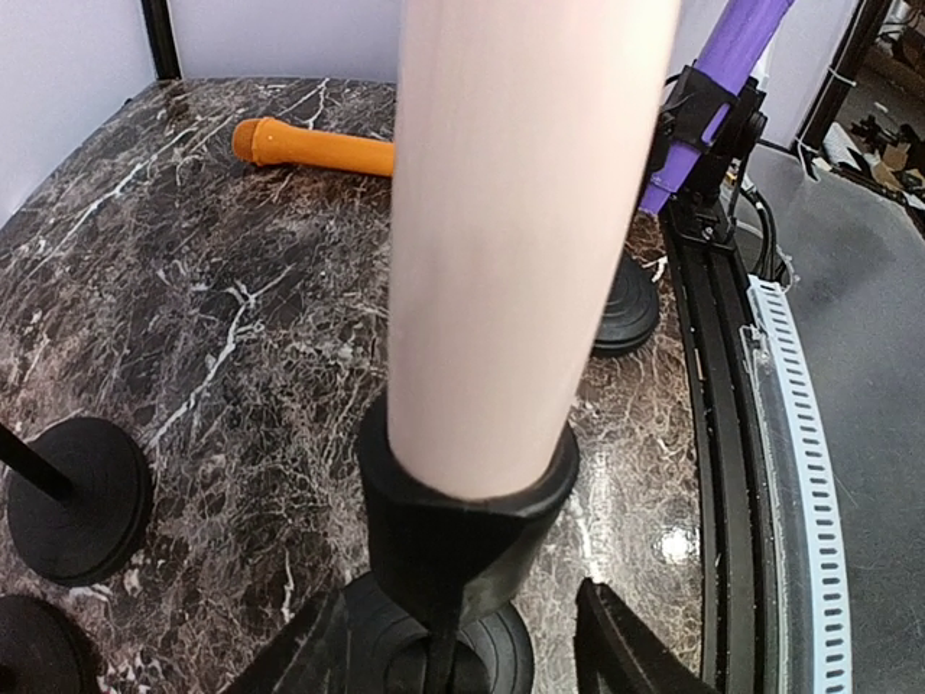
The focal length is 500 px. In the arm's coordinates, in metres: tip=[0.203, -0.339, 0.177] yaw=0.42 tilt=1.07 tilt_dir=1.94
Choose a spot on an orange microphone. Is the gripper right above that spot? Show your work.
Orange microphone: at (265, 140)
Going straight down, the gripper lands at: (462, 612)
Offset right in the image ≈ -0.167 m
Offset up in the image ≈ 0.394 m
Image right, in the arm's axes = (cos(yaw), sin(yaw)) = (cos(0.42), sin(0.42)) = (0.913, 0.408)
Image up, in the arm's axes = (-sin(yaw), cos(yaw)) = (-0.408, 0.913)
Move = offset right · image right + offset up · image up = -0.167 · (0.913, 0.408) + 0.394 · (-0.408, 0.913) = (-0.313, 0.292) m
Goal = tip + move = (0.203, -0.339) + (-0.313, 0.292) = (-0.110, -0.047) m
Distance to move = √((-0.313)² + 0.292²) = 0.428 m
Lined up (within 0.02 m)? 0.428 ≥ 0.02, so no
